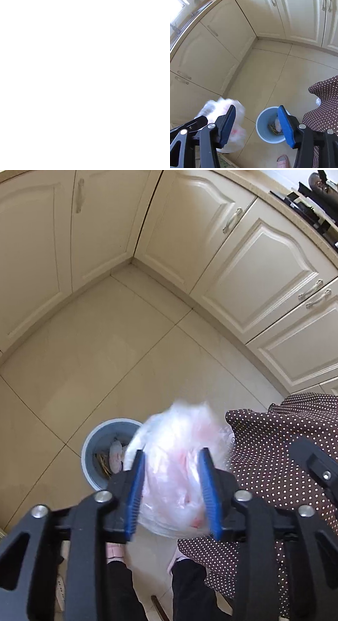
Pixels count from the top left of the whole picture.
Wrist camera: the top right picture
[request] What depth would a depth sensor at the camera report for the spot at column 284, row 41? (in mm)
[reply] ~1023 millimeters
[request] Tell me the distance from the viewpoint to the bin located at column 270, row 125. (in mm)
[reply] ~745 millimeters
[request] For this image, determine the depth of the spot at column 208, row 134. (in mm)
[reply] ~62 millimeters
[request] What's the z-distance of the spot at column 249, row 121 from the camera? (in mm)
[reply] ~889 millimeters
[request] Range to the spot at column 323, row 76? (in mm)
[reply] ~744 millimeters
